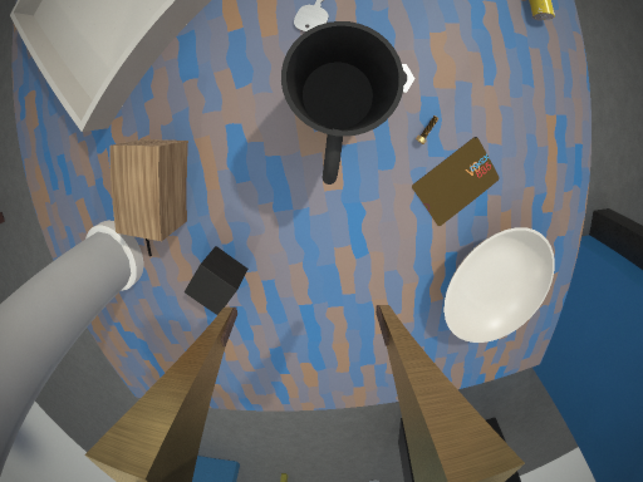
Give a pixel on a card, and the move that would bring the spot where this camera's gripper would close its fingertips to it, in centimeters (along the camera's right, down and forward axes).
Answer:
[456,181], offset (14.3, -10.3, 7.7)

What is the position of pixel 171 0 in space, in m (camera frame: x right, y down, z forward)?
(-0.125, -0.201, 0.152)

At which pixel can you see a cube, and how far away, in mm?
(216, 280), 255 mm

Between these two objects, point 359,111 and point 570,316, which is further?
point 570,316

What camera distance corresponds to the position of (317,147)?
24.7cm

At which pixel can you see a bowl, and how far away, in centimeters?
[499, 285], 29.6 centimeters

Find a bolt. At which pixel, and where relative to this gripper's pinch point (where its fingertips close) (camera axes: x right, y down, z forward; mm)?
(427, 131), offset (105, -143, 53)

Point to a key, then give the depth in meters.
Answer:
(310, 16), 0.195 meters

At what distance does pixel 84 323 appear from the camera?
19.7 centimetres

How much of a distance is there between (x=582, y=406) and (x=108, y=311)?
171.0cm

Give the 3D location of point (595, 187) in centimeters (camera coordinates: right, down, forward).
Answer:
(121.4, -23.6, 81.8)

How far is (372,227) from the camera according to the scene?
27.6cm

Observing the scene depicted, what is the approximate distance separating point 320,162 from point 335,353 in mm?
236

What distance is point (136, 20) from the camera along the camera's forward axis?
186mm

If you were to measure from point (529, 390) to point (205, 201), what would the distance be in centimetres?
212.4

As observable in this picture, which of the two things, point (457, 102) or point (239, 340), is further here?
point (239, 340)

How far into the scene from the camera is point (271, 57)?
0.213m

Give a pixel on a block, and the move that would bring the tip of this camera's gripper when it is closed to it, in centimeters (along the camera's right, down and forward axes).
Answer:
(148, 187), offset (-13.8, -9.0, 3.2)

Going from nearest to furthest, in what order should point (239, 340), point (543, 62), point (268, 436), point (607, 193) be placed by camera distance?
point (543, 62)
point (239, 340)
point (607, 193)
point (268, 436)

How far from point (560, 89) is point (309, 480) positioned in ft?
9.257

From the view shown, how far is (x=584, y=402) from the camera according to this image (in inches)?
28.93

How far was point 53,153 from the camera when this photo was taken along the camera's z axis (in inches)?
9.56

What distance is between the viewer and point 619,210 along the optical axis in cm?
84.6
